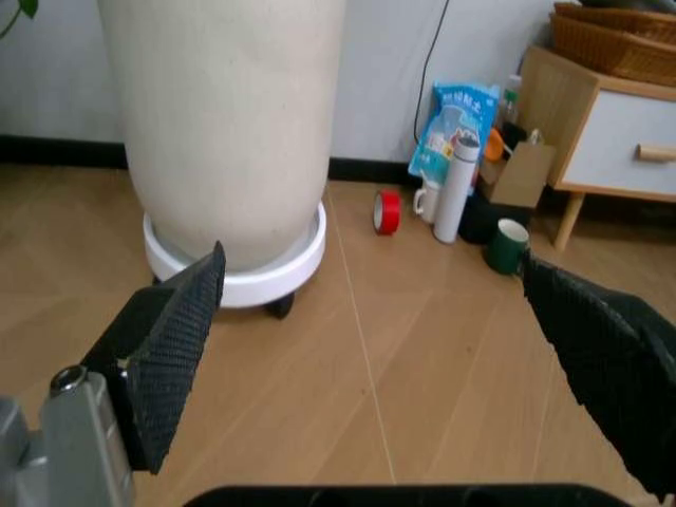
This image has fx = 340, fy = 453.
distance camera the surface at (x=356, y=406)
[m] 0.614m.
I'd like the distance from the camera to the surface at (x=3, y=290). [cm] 66.9cm.
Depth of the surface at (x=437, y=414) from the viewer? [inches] 24.6in.
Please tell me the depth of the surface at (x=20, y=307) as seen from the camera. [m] 0.648m.
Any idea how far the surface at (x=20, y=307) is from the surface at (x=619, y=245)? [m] 1.653m.
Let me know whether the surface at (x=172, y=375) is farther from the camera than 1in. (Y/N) Y.
